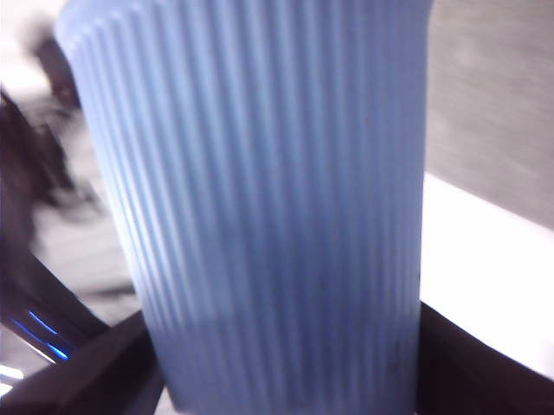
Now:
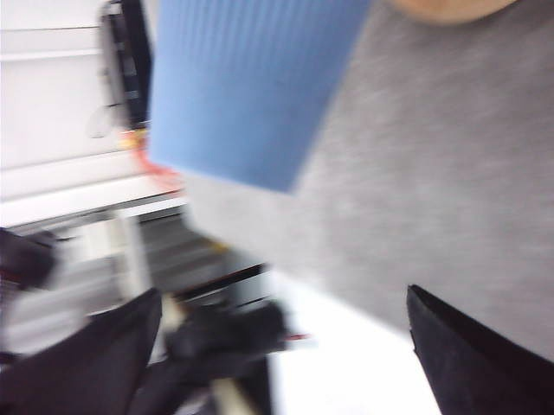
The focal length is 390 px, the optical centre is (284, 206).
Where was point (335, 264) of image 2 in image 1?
[456, 135]
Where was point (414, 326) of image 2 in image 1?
on the gripper
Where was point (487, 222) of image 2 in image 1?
out of view
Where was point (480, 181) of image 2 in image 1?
out of view
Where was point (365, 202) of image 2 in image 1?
[528, 48]
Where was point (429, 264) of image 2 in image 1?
out of view
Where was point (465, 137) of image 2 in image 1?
out of view
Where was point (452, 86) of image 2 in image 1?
out of view
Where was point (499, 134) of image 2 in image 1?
out of view
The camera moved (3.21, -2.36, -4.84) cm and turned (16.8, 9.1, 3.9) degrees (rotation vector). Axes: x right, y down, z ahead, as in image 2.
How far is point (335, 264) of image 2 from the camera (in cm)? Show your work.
In image 1: (456, 135)
Lens distortion: small
With the camera's turn undone = (456, 135) rotated by (-16.8, -9.1, -3.9) degrees = (383, 242)
Parallax in x = 383 − 335 = 48 px
Pixels from centre = 383 − 284 = 99 px
Depth = (focal length × move right − pixels from centre × move ahead) / parallax = (390 × 3.21 − 99 × (-4.84)) / 48 = (1251.9 − (-479.16)) / 48 = 1731.06 / 48 = 36.1 cm
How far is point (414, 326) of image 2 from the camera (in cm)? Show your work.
In image 1: it moves with the camera, so can't triangulate
Depth by eye ≈ 12.0 cm
